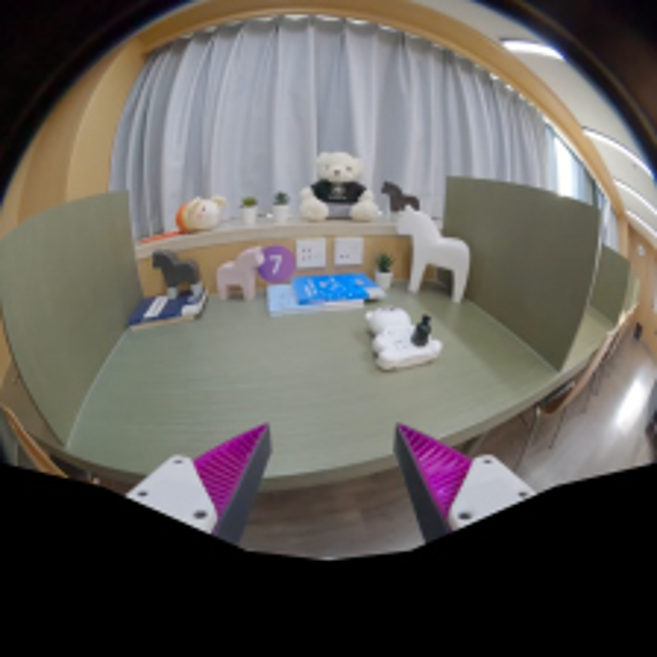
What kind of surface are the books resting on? They are resting on a green desk with divider panels at its sides.
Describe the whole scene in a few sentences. A green desk with side dividers stands against a wall with a ledge and pale grey curtains above it. Horse figures, books, small potted plants and soft toys are arranged on the desk and ledge. Two gripper fingers with magenta inner faces reach in from the bottom of the view.
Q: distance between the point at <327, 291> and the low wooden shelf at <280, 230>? ~23.0cm.
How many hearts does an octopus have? Three hearts
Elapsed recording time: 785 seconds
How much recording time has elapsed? The elapsed recording time is 785 seconds.
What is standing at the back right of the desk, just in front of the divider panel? It is a white horse figure.
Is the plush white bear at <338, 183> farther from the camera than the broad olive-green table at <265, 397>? Yep.
